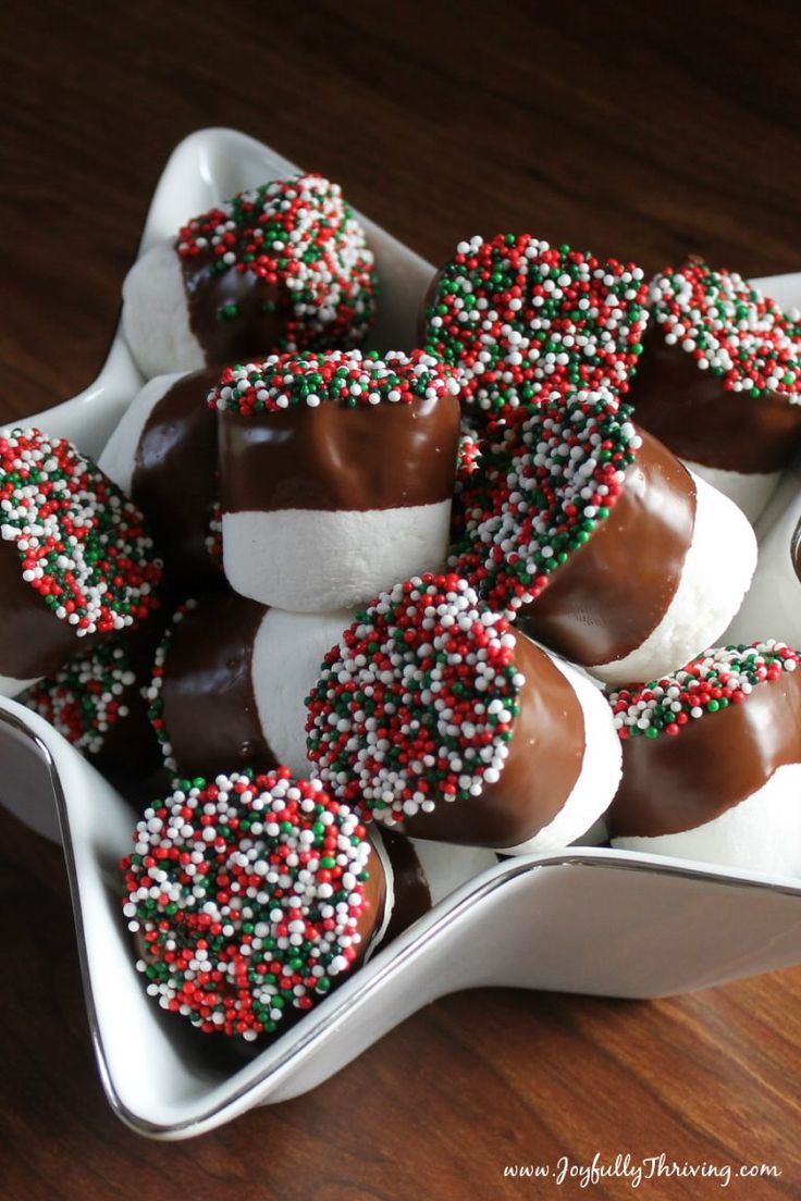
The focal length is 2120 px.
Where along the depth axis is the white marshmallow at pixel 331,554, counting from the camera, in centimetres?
~25.5 cm

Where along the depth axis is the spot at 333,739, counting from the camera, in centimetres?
~25.0 cm

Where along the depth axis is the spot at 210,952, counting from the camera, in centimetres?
~24.7 cm

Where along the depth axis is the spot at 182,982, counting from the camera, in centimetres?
~24.9 cm

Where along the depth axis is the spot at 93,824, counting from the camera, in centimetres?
~25.6 cm

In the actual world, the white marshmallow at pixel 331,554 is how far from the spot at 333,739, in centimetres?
~2.3 cm

